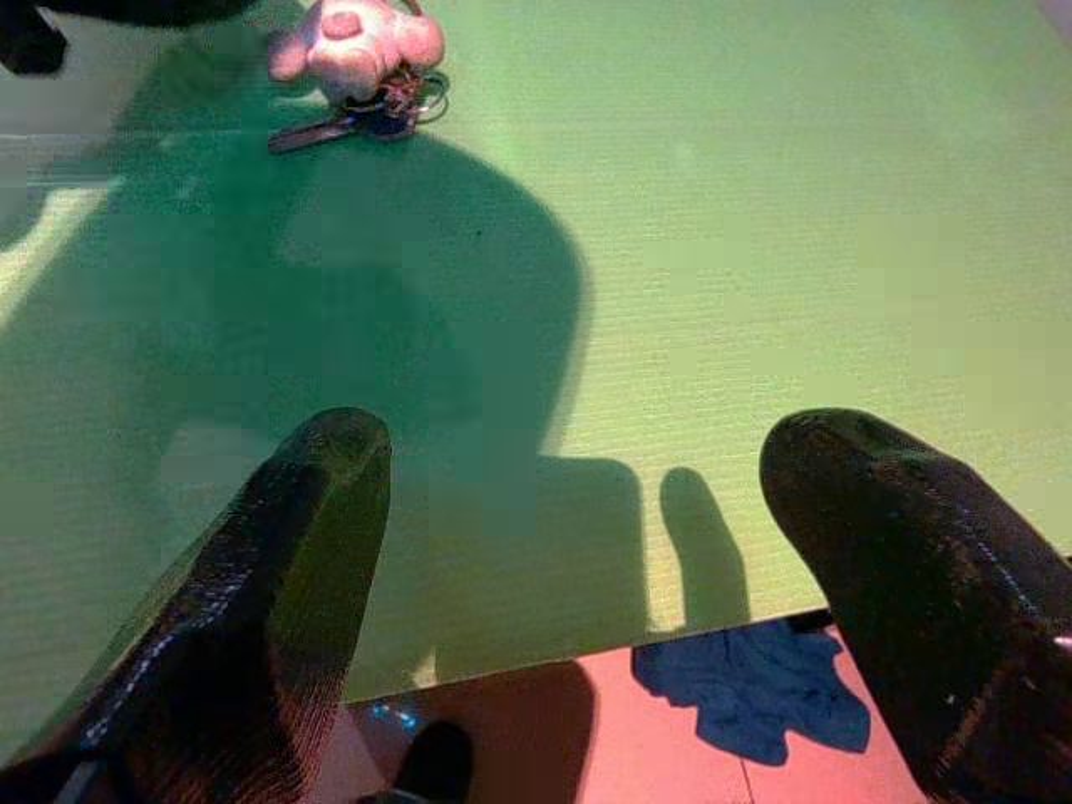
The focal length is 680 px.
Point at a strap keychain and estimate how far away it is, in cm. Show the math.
Pixel: (340, 42)
Opposite edges: (275, 77), (446, 77)
Apparent size = 446 - 275 = 171 px
Real size ≈ 5.5 cm
Distance from the camera = focal length * real size / apparent size = 680 * 5.5 / 171 = 21.9 cm
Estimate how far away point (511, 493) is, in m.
0.170
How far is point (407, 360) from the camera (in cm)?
18.2
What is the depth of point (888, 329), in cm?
21.7
